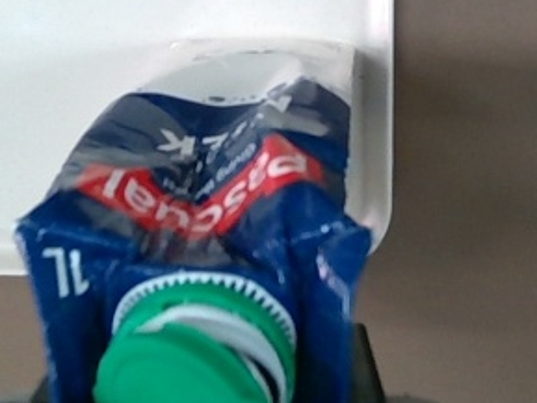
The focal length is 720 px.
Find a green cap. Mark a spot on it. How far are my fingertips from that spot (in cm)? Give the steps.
Where the fingertips would meet: at (226, 363), depth ≈ 16.4 cm
Green cap: at (192, 390), depth ≈ 11.0 cm
Ahead = object depth - fingertip depth = 11.0 - 16.4 = -5.4 cm
Right of the fingertips ≈ -0.2 cm
Down from the fingertips ≈ -1.5 cm
Straight-line distance = √(ahead² + right² + down²) = √((-5.4)² + (-0.2)² + (-1.5)²) = 5.6 cm
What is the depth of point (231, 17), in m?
0.294
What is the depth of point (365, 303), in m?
0.322
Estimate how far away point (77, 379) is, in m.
0.124
